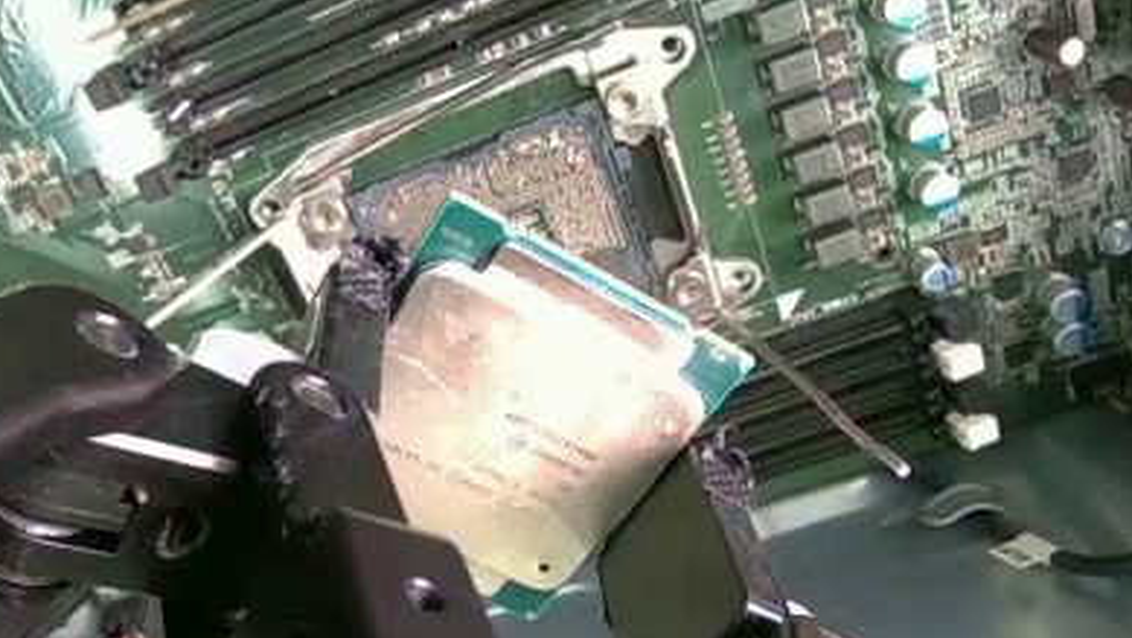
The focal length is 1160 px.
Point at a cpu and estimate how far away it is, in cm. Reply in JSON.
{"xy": [510, 403], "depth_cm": 15.0}
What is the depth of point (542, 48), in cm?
23.9
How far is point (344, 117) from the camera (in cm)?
24.8
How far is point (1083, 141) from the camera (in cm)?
24.9
